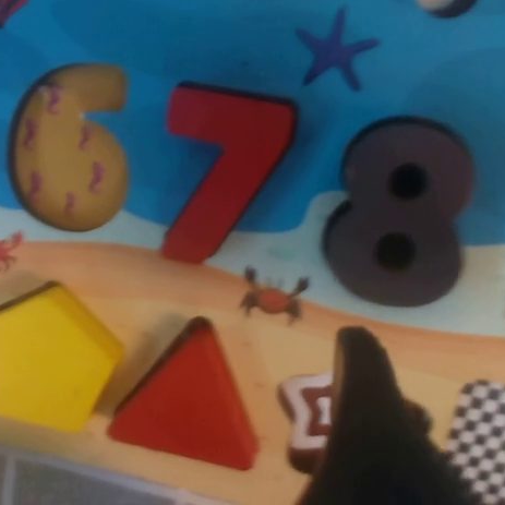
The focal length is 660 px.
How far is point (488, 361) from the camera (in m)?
0.15
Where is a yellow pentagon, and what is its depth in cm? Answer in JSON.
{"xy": [47, 353], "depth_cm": 16.0}
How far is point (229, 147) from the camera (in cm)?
14.2
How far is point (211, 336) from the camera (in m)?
0.16
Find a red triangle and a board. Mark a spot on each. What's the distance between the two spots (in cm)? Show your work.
Red triangle: pixel (189, 400), depth ≈ 16.0 cm
Board: pixel (211, 26), depth ≈ 14.2 cm
Offset in the image plane ≈ 8.5 cm
Depth offset = 16.0 − 14.2 = 1.8 cm
Distance = √(offset in the image plane² + depth offset²) = √(8.5² + 1.8²) = 8.7 cm
